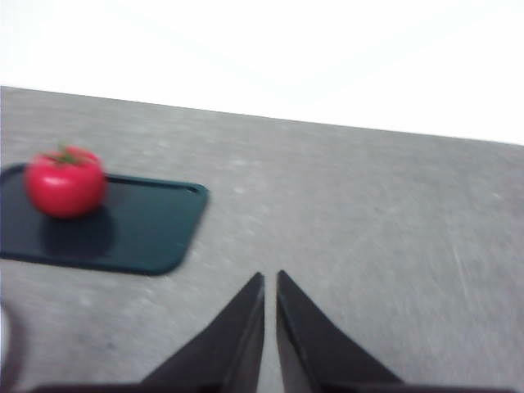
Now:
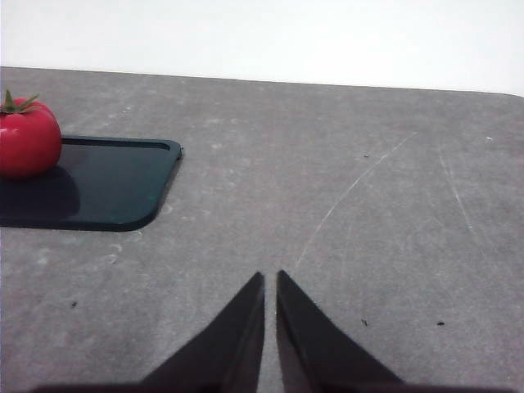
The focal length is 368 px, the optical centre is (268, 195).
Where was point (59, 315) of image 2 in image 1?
[99, 355]
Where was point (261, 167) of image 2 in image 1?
[278, 215]
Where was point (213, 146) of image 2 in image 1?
[237, 191]
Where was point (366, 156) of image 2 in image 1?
[376, 209]
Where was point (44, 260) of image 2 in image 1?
[87, 301]
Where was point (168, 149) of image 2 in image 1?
[196, 193]
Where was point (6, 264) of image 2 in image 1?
[56, 302]
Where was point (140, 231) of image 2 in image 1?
[168, 276]
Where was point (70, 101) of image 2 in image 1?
[110, 135]
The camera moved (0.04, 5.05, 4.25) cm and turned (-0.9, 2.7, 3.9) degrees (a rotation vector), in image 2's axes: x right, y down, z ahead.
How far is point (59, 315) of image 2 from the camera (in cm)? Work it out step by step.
Same point in image 1: (99, 355)
Lens distortion: small
Without the rotation = (99, 355) rotated by (0.9, -2.7, -3.9) degrees = (90, 364)
Shift in y = 364 - 315 = 49 px
Pixels from centre = 364 - 195 = 169 px
Depth = (focal length × move down - pixels from centre × move ahead) / shift = (368 × 5.05 - 169 × 4.25) / 49 = (1858.4 - 718.25) / 49 = 1140.15 / 49 = 23.3 cm
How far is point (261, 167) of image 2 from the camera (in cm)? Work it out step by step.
Same point in image 1: (278, 215)
Lens distortion: small
Without the rotation = (278, 215) rotated by (0.9, -2.7, -3.9) degrees = (262, 209)
Shift in y = 209 - 167 = 42 px
Pixels from centre = 209 - 195 = 14 px
Depth = (focal length × move down - pixels from centre × move ahead) / shift = (368 × 5.05 - 14 × 4.25) / 42 = (1858.4 - 59.5) / 42 = 1798.9 / 42 = 42.8 cm
